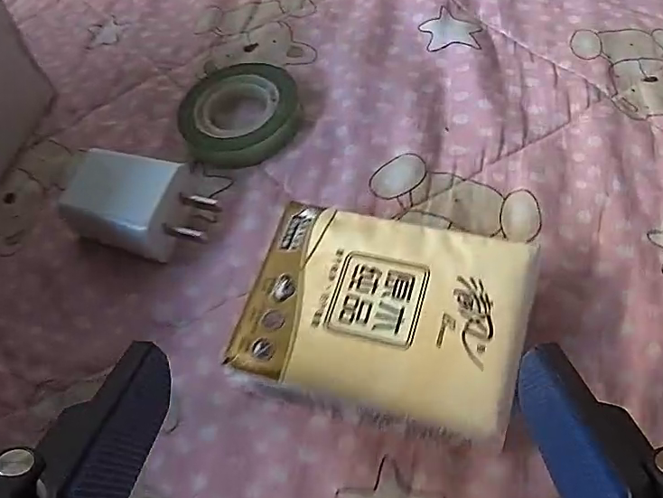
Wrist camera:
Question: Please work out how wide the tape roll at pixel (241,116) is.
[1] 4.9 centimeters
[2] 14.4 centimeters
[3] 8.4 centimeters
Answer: [1]

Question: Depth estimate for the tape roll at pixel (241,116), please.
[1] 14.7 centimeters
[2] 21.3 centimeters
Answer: [2]

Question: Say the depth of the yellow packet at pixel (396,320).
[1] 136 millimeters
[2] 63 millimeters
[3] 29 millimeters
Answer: [1]

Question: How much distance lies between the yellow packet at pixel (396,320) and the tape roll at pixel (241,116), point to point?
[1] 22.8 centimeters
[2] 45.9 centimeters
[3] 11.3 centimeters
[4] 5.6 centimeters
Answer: [3]

